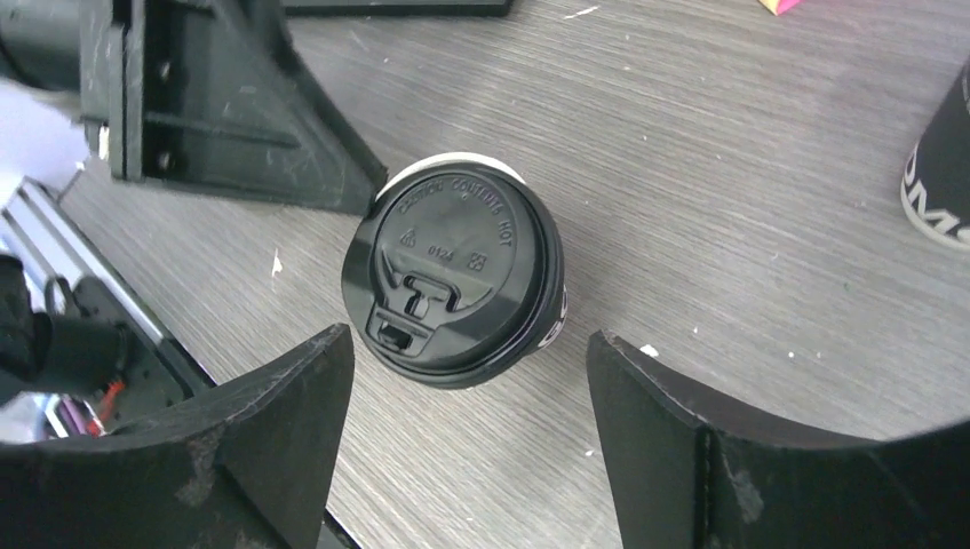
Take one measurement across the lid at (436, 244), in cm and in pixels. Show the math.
Physical size ≈ 8.4 cm
Edge pixels: (395, 177), (511, 365)
Apparent size = sqrt((511 - 395)^2 + (365 - 177)^2) = 221 px
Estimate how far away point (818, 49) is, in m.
0.279
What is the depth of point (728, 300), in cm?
26.0
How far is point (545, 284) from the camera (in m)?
0.177
